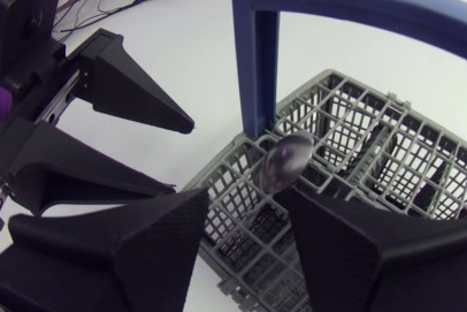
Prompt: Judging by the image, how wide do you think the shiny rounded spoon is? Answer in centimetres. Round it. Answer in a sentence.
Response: The true width of the shiny rounded spoon is 2 cm.

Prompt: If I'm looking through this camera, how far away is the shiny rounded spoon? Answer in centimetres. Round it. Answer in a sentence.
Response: The camera is separated from the shiny rounded spoon by 14 cm.

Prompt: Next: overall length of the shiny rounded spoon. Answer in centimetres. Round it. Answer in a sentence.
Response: The real-world length of the shiny rounded spoon comes to approximately 4 cm.

